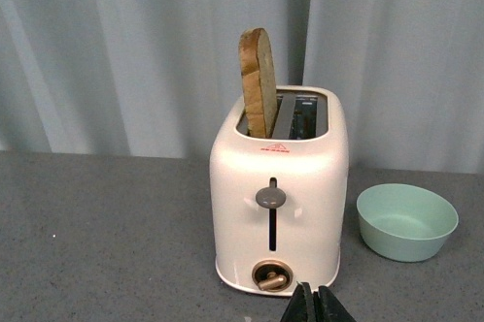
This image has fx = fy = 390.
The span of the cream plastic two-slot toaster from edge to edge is 11.9 centimetres.
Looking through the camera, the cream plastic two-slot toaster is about 31.6 centimetres away.
